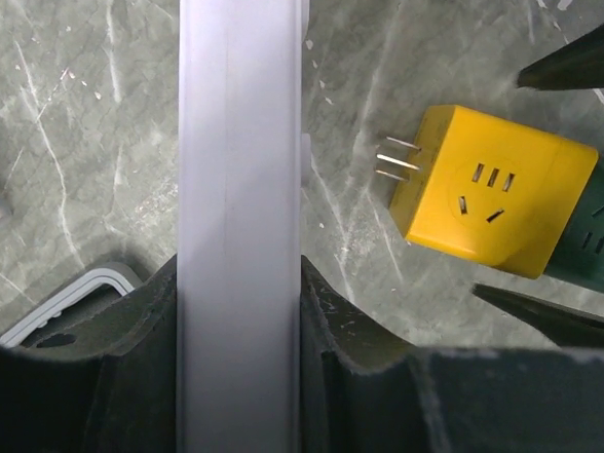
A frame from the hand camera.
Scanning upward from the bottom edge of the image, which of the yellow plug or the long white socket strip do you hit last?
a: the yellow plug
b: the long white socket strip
b
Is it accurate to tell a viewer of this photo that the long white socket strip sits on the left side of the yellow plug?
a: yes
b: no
a
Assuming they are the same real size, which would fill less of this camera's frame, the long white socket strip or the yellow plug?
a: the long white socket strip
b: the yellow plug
b
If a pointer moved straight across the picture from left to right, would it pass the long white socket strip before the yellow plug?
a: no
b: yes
b
